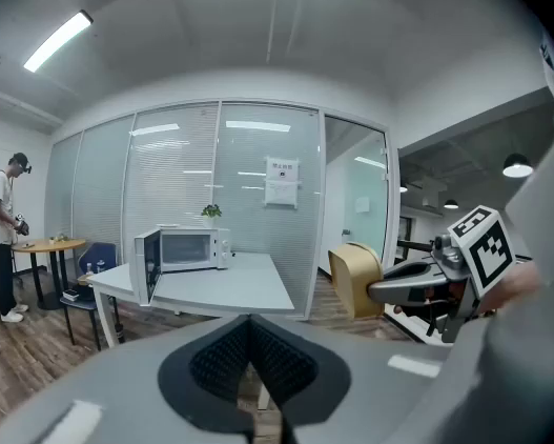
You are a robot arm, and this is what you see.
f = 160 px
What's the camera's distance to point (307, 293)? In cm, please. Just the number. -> 162.1
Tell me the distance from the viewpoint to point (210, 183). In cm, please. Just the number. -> 145.3
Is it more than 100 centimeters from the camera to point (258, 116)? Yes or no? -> yes
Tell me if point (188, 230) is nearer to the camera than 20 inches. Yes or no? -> no
